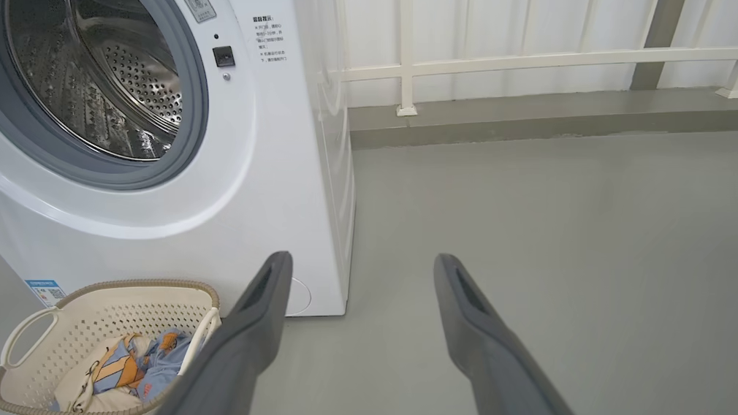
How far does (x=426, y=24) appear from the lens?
113.6 centimetres

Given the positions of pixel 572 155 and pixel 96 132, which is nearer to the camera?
pixel 96 132

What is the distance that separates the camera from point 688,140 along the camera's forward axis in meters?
1.10

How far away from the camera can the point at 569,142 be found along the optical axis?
115.5 cm

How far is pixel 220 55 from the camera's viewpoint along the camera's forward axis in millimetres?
394

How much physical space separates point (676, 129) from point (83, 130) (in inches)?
60.37

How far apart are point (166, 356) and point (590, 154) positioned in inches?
45.38

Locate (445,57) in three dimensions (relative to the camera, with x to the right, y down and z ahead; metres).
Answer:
(0.247, -0.489, 1.188)

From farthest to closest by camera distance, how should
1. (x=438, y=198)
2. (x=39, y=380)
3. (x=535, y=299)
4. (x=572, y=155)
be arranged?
1. (x=572, y=155)
2. (x=438, y=198)
3. (x=535, y=299)
4. (x=39, y=380)

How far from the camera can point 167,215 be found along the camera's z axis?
0.52 metres

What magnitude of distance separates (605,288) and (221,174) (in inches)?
26.33

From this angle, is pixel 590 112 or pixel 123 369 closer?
pixel 123 369

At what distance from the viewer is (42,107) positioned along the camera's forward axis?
0.49m

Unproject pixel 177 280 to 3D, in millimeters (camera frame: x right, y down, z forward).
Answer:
(-303, 116, 565)

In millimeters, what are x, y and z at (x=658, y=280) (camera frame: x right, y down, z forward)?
(516, 131, 664)

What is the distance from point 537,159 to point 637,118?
37.8cm

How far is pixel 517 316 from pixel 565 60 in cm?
89.5

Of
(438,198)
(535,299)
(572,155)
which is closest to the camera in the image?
(535,299)

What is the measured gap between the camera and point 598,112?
1.16 m

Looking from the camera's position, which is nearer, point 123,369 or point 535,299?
point 123,369

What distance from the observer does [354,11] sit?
3.654 ft

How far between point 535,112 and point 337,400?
1073mm

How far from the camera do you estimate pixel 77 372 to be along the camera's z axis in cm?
51.4
